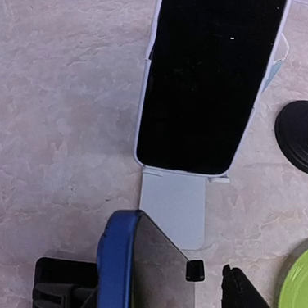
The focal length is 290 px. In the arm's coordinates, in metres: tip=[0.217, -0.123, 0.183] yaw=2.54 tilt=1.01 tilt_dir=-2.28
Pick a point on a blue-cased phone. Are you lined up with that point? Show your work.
Blue-cased phone: at (122, 277)
Where the gripper would land if it went straight down: (143, 291)
Gap right in the picture ≈ -0.017 m
Gap up in the picture ≈ -0.001 m
Picture right, in the arm's axes = (cos(yaw), sin(yaw)) = (cos(2.54), sin(2.54)) = (-0.824, 0.566)
Picture up, in the arm's axes = (-sin(yaw), cos(yaw)) = (-0.566, -0.824)
Move = gap right × picture right + gap up × picture up = -0.017 × (-0.824, 0.566) + (-0.001) × (-0.566, -0.824) = (0.015, -0.009) m
Goal = tip + move = (0.217, -0.123) + (0.015, -0.009) = (0.232, -0.132) m
Length of the move = √(0.015² + (-0.009)²) = 0.017 m
Lined up (within 0.02 m)? 0.017 < 0.02, so yes
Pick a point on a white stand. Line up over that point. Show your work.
White stand: at (171, 215)
Where the gripper would land if it went straight down: (143, 291)
Gap right in the picture ≈ 0.028 m
Gap up in the picture ≈ 0.075 m
Picture right, in the arm's axes = (cos(yaw), sin(yaw)) = (cos(2.54), sin(2.54)) = (-0.824, 0.566)
Picture up, in the arm's axes = (-sin(yaw), cos(yaw)) = (-0.566, -0.824)
Move = gap right × picture right + gap up × picture up = 0.028 × (-0.824, 0.566) + 0.075 × (-0.566, -0.824) = (-0.066, -0.046) m
Goal = tip + move = (0.217, -0.123) + (-0.066, -0.046) = (0.151, -0.169) m
Length of the move = √((-0.066)² + (-0.046)²) = 0.080 m
Lined up before the move (within 0.02 m)? 0.080 ≥ 0.02, so no
